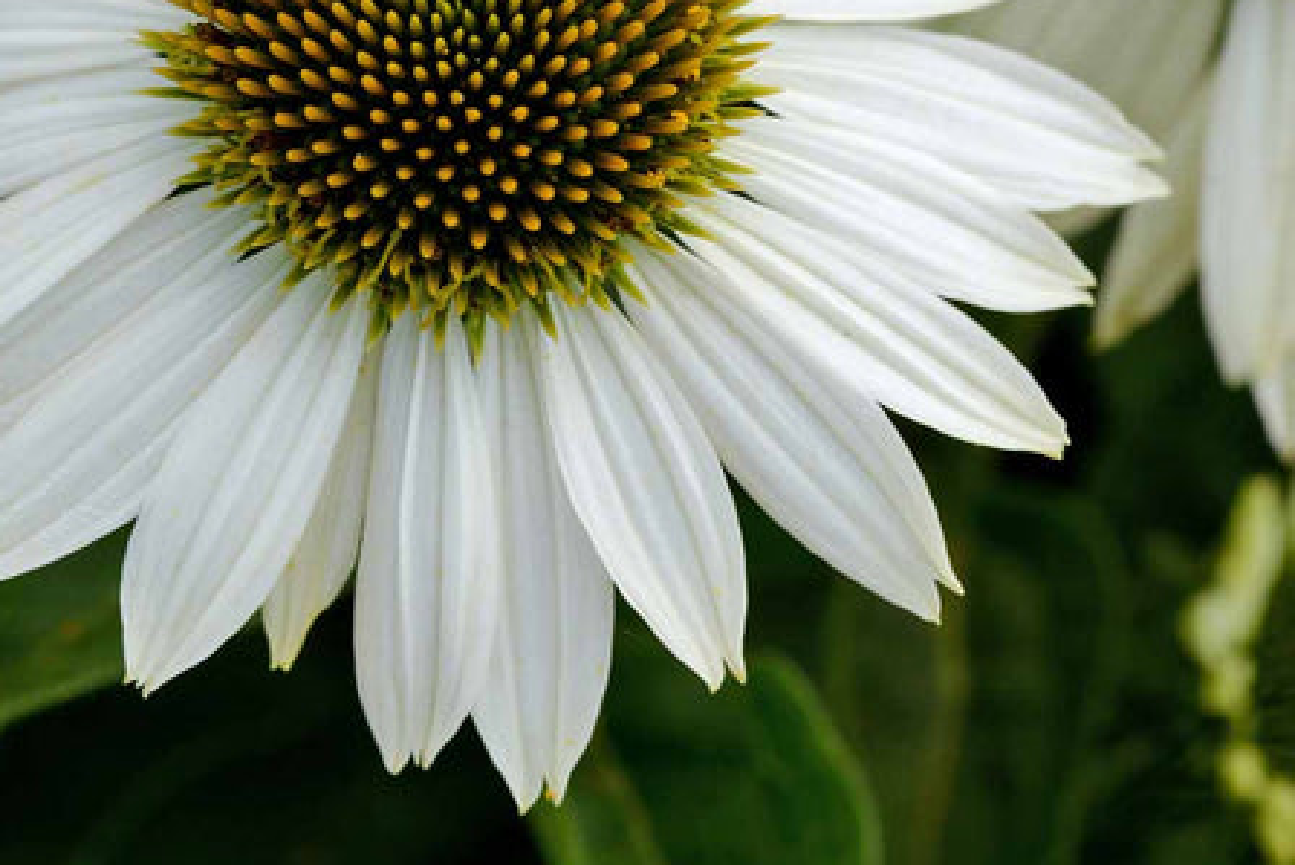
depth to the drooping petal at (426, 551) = 255 millimeters
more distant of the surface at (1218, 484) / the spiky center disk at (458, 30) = the surface at (1218, 484)
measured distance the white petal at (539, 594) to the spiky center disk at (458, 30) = 43 millimeters
